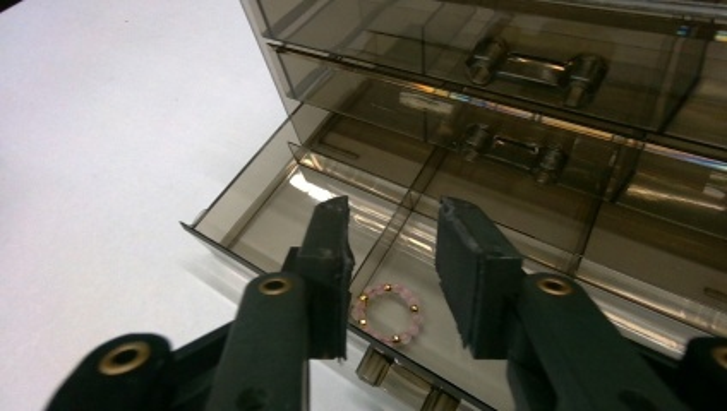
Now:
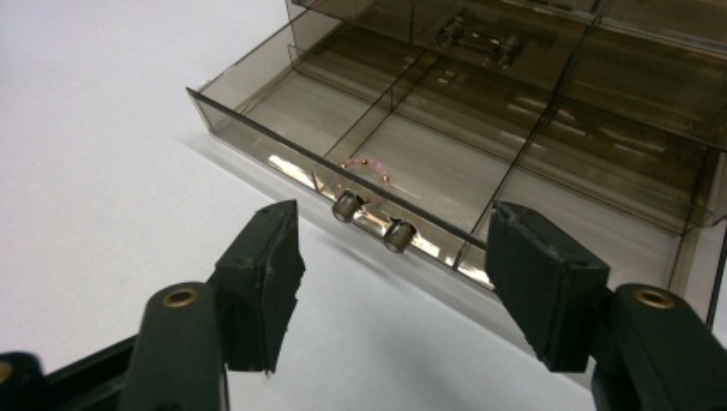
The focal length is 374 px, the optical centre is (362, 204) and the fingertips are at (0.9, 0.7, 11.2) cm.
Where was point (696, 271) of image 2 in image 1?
out of view
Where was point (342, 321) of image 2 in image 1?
out of view
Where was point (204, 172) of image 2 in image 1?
[212, 306]
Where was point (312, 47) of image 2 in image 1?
[315, 131]
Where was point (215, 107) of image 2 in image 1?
[208, 241]
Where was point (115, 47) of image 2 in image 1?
[112, 150]
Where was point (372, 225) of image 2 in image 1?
[407, 391]
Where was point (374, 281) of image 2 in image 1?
out of view
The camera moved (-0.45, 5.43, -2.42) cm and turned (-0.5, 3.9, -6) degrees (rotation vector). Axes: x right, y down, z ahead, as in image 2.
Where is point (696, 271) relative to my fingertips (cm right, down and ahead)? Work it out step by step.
In image 1: out of view, so can't triangulate
Depth ≈ 15.0 cm
Right of the camera = (x − centre x) × depth / focal length = (696 − 362) × 15.0 / 374 = 13.4 cm
Down from the camera = (y − centre y) × depth / focal length = (271 − 204) × 15.0 / 374 = 2.7 cm
Offset = (right, down, depth) − fingertips = (13.4, 2.7, 15.0) − (0.9, 0.7, 11.2) = (12.5, 2.0, 3.8) cm
Between the fingers? no
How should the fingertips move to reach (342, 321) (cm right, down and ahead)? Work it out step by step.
In image 1: out of view, so can't triangulate
Depth ≈ 14.4 cm
Right of the camera = (x − centre x) × depth / focal length = (342 − 362) × 14.4 / 374 = -0.8 cm
Down from the camera = (y − centre y) × depth / focal length = (321 − 204) × 14.4 / 374 = 4.5 cm
Offset = (right, down, depth) − fingertips = (-0.8, 4.5, 14.4) − (0.9, 0.7, 11.2) = (-1.7, 3.8, 3.2) cm
Between the fingers? no
